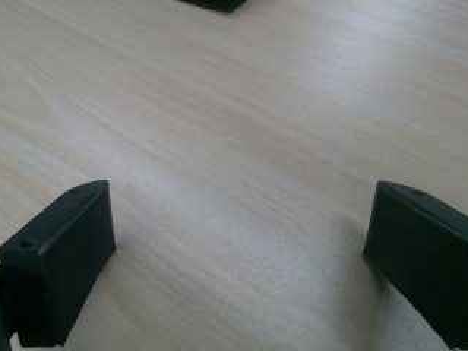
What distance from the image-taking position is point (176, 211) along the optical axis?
0.361 ft

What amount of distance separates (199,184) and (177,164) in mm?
12

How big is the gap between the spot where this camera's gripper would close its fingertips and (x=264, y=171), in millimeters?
17

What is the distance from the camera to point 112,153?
11.9 cm

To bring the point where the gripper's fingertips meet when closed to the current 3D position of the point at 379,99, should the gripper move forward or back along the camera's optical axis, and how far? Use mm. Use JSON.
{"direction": "forward", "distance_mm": 31}

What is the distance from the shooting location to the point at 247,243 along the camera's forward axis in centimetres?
10.7

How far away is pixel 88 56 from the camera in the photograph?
144 millimetres

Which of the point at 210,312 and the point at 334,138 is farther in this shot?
the point at 334,138

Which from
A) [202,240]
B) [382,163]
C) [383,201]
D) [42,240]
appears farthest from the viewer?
[382,163]

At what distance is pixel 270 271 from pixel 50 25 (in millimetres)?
158

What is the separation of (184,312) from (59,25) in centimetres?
15.1

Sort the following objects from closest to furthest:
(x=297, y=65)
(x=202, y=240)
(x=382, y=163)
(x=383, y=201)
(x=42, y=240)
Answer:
(x=42, y=240)
(x=383, y=201)
(x=202, y=240)
(x=382, y=163)
(x=297, y=65)

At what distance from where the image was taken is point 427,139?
5.30 inches

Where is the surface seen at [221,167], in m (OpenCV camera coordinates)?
(-0.005, -0.003, 0.120)

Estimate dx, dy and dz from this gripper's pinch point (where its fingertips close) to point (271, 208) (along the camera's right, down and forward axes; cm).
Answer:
(1.3, 0.3, 0.1)

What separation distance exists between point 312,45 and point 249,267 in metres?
0.113

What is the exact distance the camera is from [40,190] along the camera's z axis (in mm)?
109

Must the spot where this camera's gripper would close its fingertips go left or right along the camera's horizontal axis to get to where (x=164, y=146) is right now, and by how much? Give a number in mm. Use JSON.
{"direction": "left", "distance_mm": 27}

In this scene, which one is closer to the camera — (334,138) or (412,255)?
(412,255)

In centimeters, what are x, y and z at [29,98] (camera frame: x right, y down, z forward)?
(-8.8, -3.3, 12.9)

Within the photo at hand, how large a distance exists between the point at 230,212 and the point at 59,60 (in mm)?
109

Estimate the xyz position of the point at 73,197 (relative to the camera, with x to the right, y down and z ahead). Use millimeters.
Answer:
(-40, 6, 76)

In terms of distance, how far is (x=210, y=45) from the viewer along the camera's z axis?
153mm

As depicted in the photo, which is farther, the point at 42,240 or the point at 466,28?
the point at 466,28

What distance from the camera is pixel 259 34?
0.524 ft

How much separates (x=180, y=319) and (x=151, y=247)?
24 millimetres

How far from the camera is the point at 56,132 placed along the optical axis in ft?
0.399
